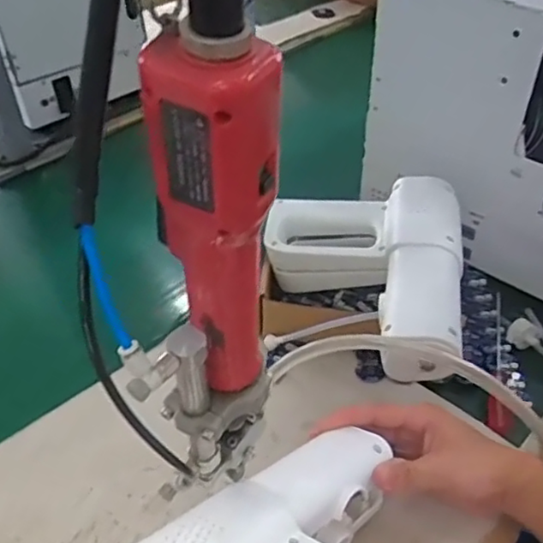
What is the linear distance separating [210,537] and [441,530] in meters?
0.20

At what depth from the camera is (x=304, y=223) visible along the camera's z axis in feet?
2.08

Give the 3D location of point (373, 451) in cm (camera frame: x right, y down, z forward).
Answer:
(7.3, 12.9, 43.2)

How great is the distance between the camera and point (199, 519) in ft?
1.16

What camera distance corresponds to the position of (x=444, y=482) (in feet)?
1.41

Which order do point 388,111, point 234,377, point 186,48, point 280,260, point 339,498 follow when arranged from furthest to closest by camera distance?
1. point 388,111
2. point 280,260
3. point 339,498
4. point 234,377
5. point 186,48

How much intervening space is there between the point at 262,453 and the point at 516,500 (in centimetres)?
20.4

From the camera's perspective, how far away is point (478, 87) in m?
0.60

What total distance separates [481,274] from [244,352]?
1.521 feet

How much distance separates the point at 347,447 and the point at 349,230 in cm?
24.7

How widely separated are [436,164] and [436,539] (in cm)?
38.8

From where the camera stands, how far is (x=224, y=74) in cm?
18.9

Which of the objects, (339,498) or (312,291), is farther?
(312,291)

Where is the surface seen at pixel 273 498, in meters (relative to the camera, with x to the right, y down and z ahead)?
(0.001, 0.140, 0.373)

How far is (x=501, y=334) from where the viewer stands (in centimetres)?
61.1

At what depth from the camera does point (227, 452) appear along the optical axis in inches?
13.55

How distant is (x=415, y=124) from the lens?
0.66m

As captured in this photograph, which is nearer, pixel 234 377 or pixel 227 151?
pixel 227 151

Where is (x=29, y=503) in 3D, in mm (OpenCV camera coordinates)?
(-197, 189, 503)

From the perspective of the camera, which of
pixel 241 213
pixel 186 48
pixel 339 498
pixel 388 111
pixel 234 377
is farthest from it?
pixel 388 111

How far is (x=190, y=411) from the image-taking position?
0.29 metres

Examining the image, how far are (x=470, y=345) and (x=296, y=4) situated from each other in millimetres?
1064

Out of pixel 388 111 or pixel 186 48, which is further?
pixel 388 111
